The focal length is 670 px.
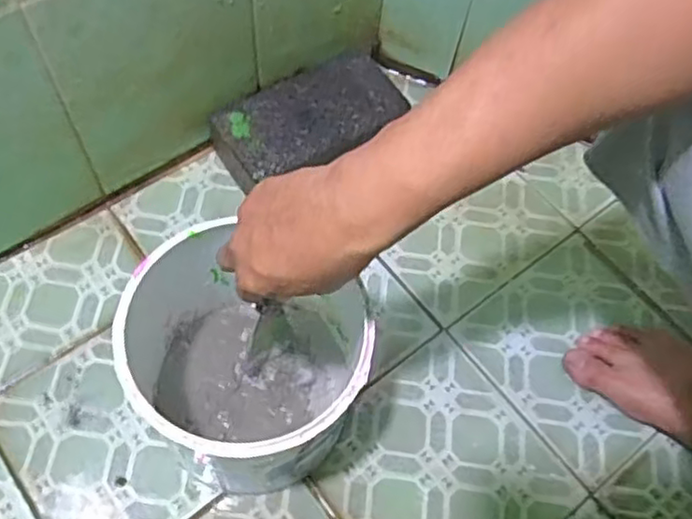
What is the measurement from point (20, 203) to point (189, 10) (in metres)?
0.252

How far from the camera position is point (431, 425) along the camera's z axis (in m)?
0.641

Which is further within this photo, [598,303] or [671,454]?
[598,303]

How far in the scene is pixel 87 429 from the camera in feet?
1.997

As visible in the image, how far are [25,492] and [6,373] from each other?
114 mm

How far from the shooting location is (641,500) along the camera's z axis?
2.057ft

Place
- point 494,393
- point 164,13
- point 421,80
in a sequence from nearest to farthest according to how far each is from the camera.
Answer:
point 164,13, point 494,393, point 421,80

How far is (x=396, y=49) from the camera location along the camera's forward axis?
0.812m

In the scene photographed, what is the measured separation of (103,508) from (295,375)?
20.2cm

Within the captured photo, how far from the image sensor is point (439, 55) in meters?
0.794

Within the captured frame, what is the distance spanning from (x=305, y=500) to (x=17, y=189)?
1.314ft

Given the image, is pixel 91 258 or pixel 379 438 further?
pixel 91 258

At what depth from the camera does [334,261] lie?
1.265ft

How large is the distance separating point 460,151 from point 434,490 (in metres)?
0.375

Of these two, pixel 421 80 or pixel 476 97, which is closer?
pixel 476 97

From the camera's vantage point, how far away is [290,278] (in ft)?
1.306

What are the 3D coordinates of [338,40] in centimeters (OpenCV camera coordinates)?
(-0.9, -25.1, 76.5)

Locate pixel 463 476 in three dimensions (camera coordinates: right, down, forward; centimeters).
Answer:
(10.8, 20.0, 62.0)

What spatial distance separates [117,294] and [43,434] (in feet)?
0.499

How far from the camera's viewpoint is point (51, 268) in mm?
683

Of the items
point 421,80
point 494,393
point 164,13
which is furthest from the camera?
point 421,80

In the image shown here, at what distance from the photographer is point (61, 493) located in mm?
580

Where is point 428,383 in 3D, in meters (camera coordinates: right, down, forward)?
(0.081, 0.122, 0.660)
